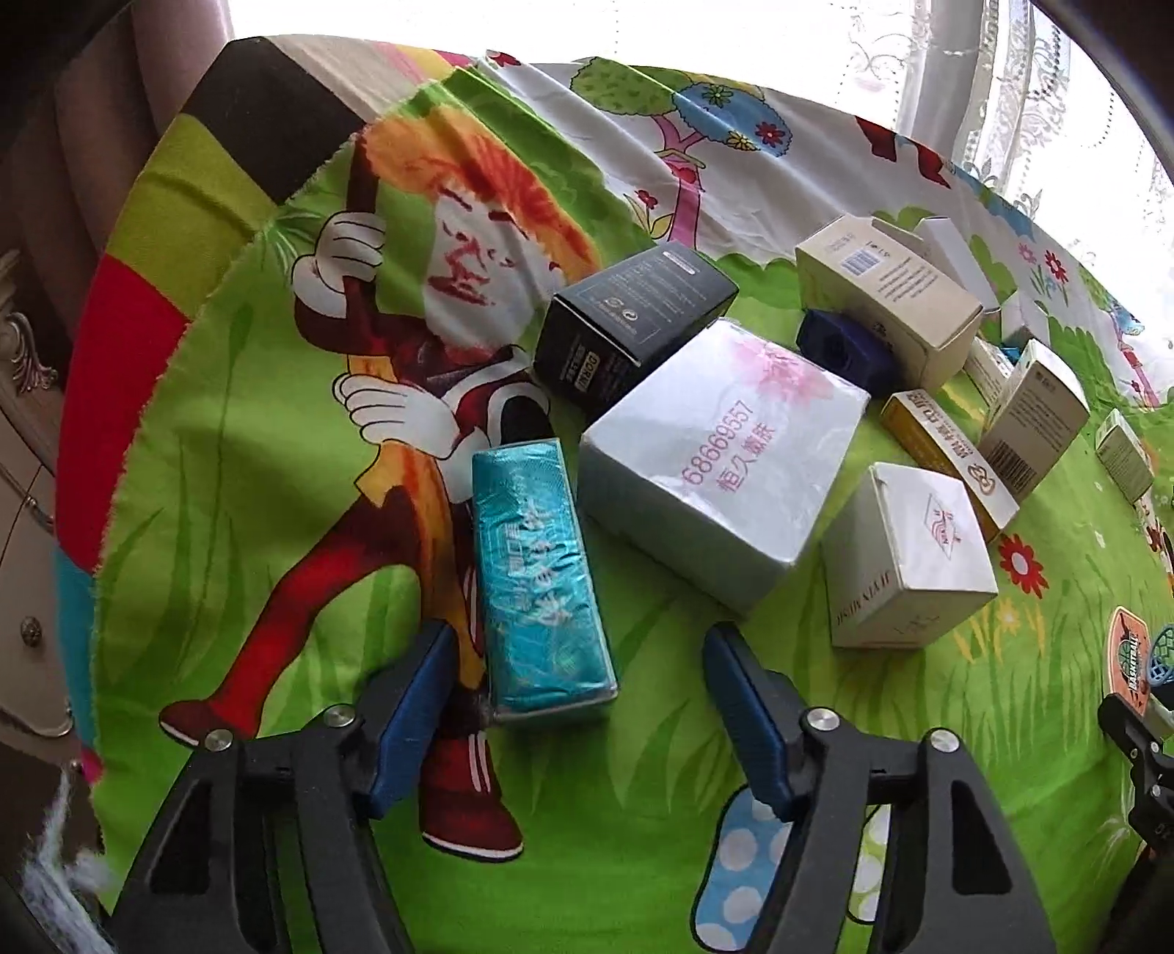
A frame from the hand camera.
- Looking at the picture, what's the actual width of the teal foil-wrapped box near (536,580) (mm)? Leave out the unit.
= 26
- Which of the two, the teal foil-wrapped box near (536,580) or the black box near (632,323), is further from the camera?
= black box
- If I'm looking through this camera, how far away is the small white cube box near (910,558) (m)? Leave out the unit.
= 0.091
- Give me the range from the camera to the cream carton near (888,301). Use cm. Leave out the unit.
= 16.0
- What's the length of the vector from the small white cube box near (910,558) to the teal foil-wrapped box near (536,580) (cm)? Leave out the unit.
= 9.4
